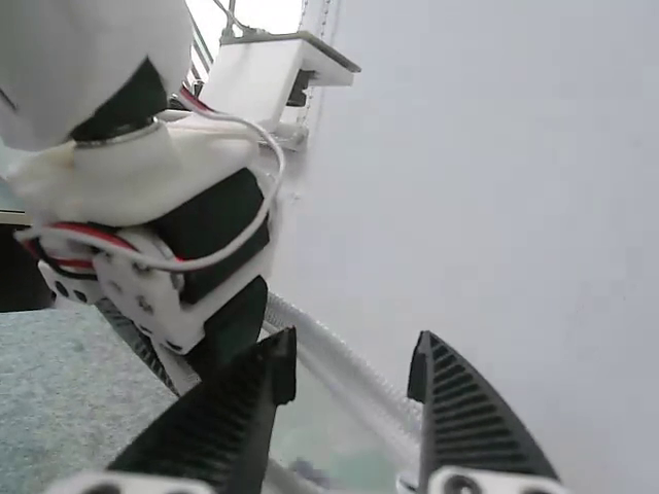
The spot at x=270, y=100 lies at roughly 137 mm from the camera.
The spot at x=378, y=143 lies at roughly 494 mm from the camera.
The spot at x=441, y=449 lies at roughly 80 mm from the camera.
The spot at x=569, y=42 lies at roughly 383 mm from the camera.
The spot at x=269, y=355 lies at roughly 114 mm from the camera.
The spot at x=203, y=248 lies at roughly 111 mm from the camera.
